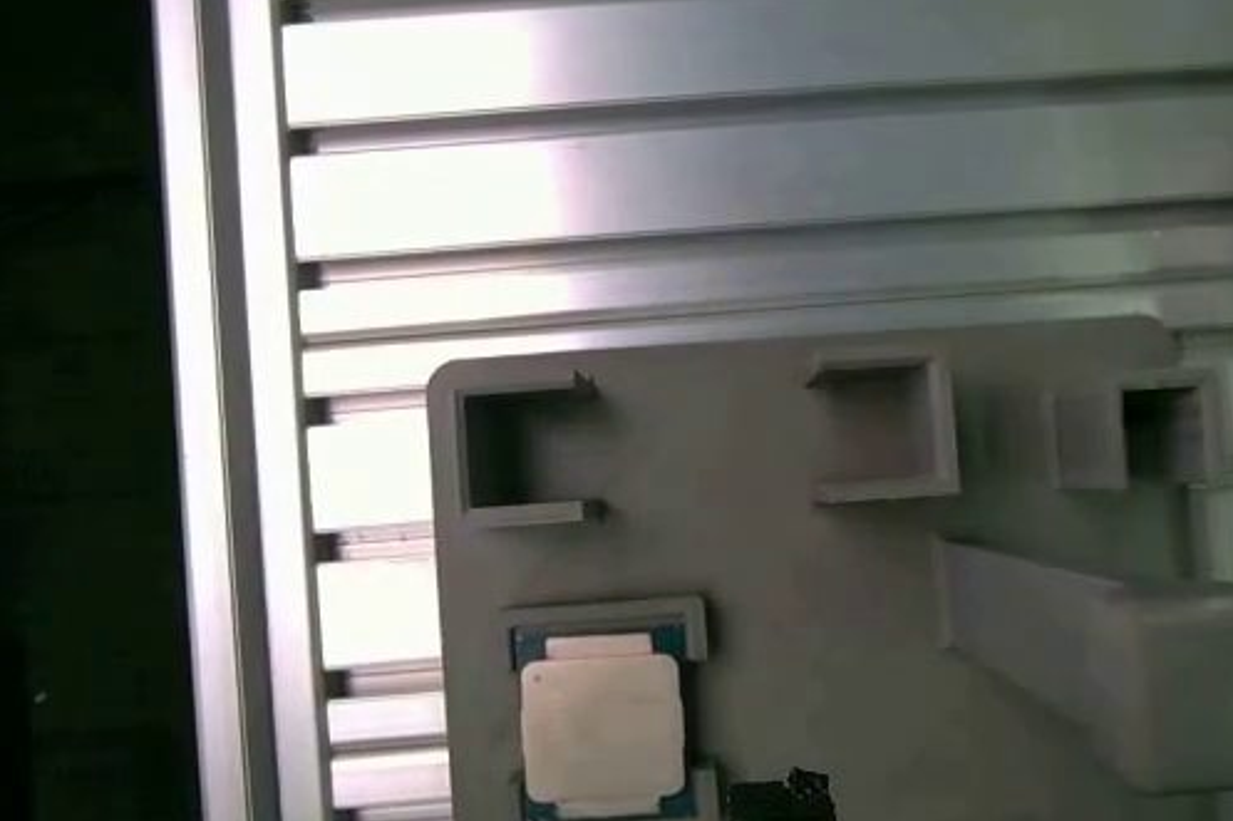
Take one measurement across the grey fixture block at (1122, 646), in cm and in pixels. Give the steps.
Real span ≈ 2.8 cm
Endpoints: (1105, 761), (1132, 584)
Apparent span = sqrt((1132 - 1105)^2 + (761 - 584)^2) = 179 px
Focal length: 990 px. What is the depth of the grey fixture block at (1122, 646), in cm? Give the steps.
Distance = focal length * real span / apparent span = 990 * 2.8 / 179 = 15.5 cm
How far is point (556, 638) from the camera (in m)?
0.267
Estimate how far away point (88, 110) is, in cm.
110.8
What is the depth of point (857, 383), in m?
0.279
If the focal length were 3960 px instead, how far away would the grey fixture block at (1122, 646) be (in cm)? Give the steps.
Distance = focal length * real span / apparent span = 3960 * 2.8 / 179 = 61.9 cm
